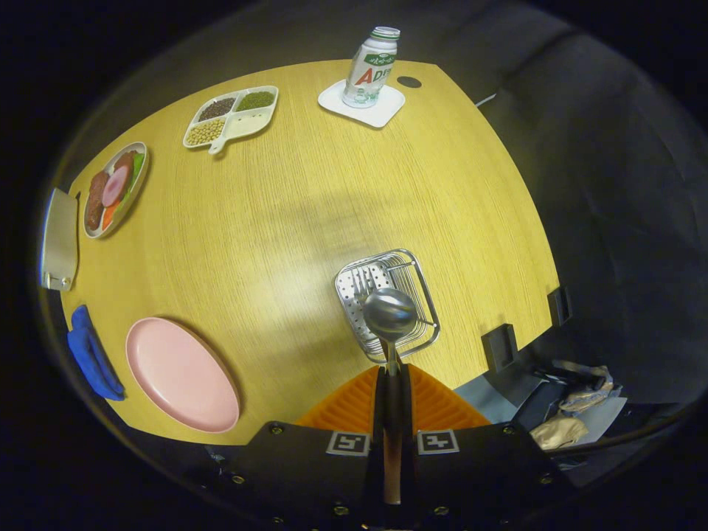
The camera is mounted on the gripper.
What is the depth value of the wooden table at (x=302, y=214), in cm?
31.1

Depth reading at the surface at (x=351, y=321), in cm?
28.8

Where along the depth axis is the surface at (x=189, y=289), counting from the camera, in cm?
27.4

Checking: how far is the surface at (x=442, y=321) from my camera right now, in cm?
31.6

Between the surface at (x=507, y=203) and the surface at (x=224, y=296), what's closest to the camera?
surface at (x=224, y=296)

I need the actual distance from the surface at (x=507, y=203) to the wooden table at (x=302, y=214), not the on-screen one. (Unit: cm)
35.6

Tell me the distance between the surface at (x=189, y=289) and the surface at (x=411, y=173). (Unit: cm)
37.7

